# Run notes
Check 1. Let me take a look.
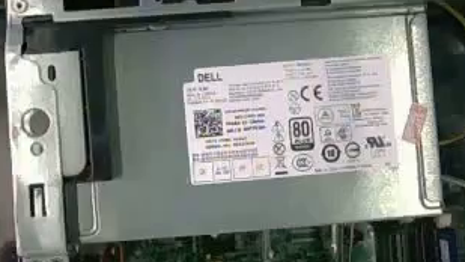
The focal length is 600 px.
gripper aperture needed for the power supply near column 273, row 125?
Maybe 7.8 centimetres.
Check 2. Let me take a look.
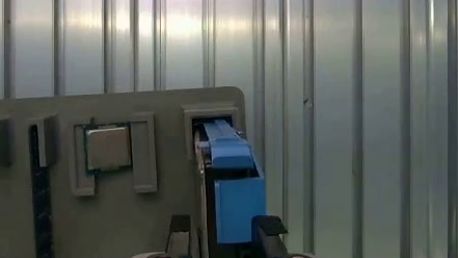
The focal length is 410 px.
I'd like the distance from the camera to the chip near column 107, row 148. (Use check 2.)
Estimated at 31.0 centimetres.
